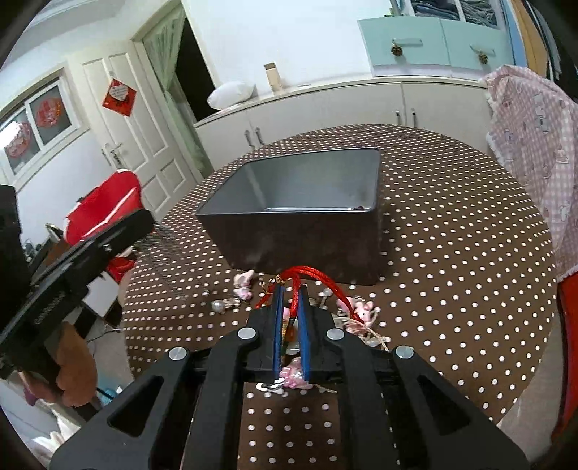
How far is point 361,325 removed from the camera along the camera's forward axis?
12.5 cm

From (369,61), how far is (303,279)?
3.280 feet

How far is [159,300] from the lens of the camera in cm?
20.7

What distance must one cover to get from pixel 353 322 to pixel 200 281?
15.3 centimetres

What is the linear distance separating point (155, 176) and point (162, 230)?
199.2 cm

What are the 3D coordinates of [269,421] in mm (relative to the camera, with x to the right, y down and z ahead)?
(-11, 113, 101)

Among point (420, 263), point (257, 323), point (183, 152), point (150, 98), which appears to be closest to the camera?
point (257, 323)

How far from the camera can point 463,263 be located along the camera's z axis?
0.444 feet

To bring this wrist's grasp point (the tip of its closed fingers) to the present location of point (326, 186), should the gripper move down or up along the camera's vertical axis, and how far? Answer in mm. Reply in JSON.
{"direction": "up", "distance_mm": 85}

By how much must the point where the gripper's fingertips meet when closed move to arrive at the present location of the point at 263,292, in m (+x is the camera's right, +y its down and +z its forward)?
(-0.021, 0.010, 0.051)

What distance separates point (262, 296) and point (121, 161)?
1863 mm

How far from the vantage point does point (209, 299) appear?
7.46 inches

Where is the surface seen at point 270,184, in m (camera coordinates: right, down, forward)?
(-0.020, -0.056, 0.238)

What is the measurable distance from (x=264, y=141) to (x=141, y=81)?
162.2cm

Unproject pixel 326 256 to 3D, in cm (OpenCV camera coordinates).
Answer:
(2.5, 1.4, 14.9)

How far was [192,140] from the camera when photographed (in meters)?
2.120

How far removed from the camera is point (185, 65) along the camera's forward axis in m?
1.613

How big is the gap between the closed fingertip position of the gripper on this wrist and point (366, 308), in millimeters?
51

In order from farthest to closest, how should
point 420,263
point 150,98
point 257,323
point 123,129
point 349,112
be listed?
1. point 150,98
2. point 123,129
3. point 349,112
4. point 420,263
5. point 257,323

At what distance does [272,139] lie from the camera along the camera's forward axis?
1.057 metres

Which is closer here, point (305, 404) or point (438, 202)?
point (305, 404)

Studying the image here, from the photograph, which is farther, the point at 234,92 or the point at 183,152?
the point at 183,152

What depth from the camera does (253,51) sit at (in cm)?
110.1

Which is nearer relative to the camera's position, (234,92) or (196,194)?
(196,194)

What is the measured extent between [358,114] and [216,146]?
82.4 centimetres

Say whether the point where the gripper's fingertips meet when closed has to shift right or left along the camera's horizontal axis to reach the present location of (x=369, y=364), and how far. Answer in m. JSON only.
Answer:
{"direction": "right", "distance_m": 0.024}

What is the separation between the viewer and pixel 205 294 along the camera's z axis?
196 mm
